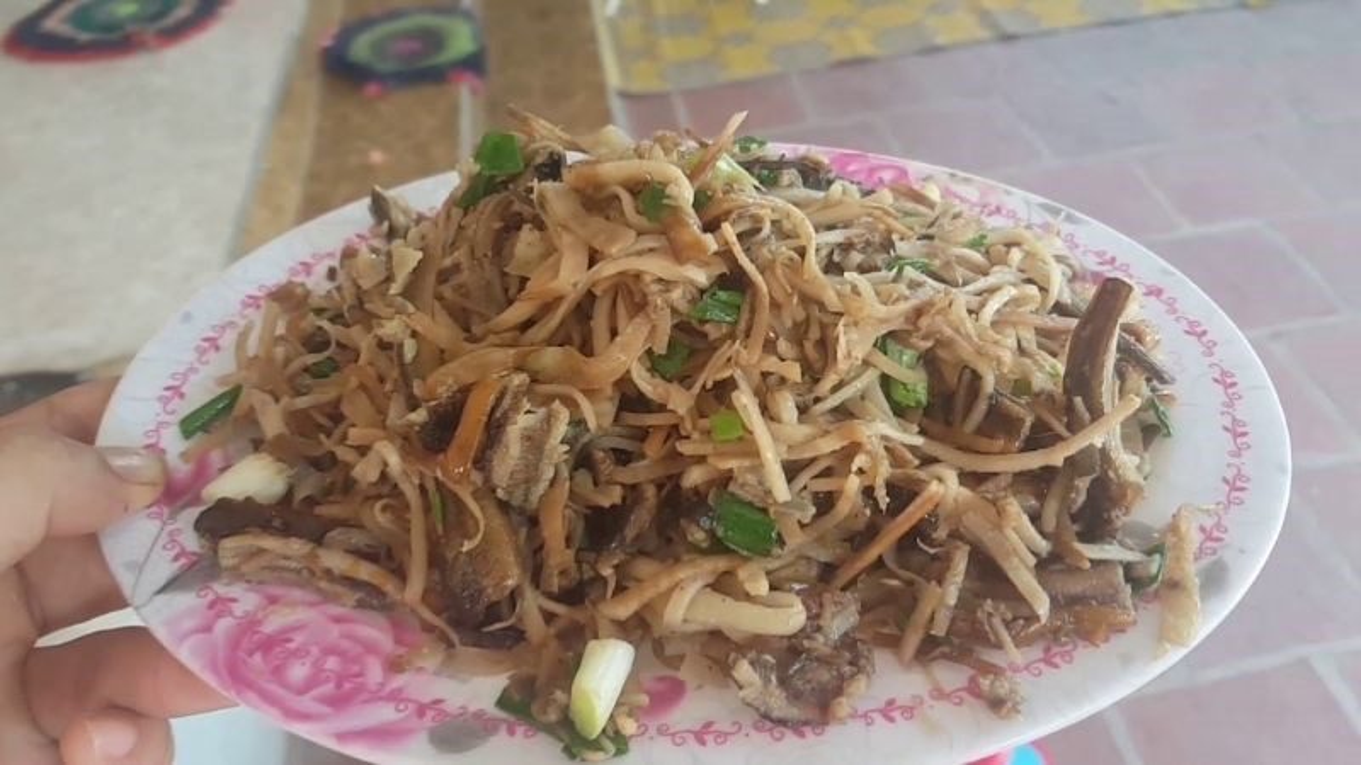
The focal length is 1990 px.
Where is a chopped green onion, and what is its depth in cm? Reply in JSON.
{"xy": [599, 684], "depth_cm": 42.0}
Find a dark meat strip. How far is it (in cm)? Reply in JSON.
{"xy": [1067, 595], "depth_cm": 44.3}
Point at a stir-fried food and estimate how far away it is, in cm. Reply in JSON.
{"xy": [700, 427], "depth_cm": 45.4}
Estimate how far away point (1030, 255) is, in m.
0.523
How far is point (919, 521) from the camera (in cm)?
45.6
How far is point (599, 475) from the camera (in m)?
0.460
